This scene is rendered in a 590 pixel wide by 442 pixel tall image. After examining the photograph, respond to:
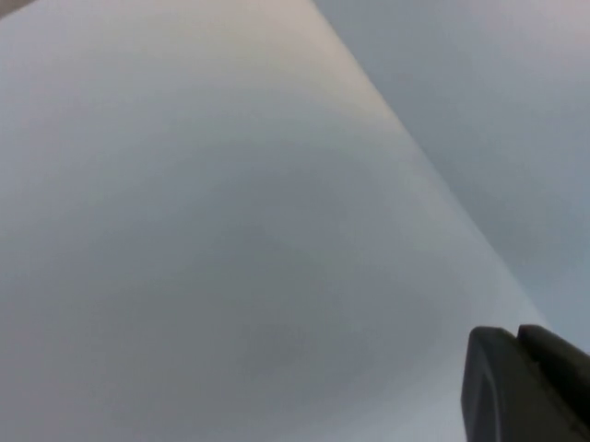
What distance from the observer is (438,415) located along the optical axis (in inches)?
7.81

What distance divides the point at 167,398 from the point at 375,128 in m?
0.140

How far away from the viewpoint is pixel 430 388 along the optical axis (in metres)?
0.202

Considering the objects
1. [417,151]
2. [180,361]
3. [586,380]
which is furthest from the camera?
[417,151]

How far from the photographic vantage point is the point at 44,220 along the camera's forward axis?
0.211 metres

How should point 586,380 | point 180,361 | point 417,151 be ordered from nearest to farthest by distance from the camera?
point 586,380, point 180,361, point 417,151

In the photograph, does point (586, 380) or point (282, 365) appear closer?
point (586, 380)

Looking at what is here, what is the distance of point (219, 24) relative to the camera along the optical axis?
0.251 metres

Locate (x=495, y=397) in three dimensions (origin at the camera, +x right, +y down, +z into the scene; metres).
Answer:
(0.032, 0.026, 0.088)

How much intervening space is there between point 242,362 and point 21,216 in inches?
3.91

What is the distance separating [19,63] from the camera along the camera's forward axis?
23.7 centimetres

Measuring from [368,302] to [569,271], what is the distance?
0.283 feet

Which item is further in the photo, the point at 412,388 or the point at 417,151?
the point at 417,151

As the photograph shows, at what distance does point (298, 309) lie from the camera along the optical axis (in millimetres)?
208

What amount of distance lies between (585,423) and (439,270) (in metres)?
0.146

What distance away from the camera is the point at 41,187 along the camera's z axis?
216 millimetres

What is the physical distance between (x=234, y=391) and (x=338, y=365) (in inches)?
1.50

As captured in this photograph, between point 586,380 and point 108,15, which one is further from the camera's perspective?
point 108,15

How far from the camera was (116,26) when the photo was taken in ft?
0.803

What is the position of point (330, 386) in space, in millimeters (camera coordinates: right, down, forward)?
(14, 54, 198)

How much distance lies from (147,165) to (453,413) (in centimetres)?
14.8

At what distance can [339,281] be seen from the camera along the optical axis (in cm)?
21.5

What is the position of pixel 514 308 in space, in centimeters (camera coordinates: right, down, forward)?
(8.7, 2.9, 22.1)
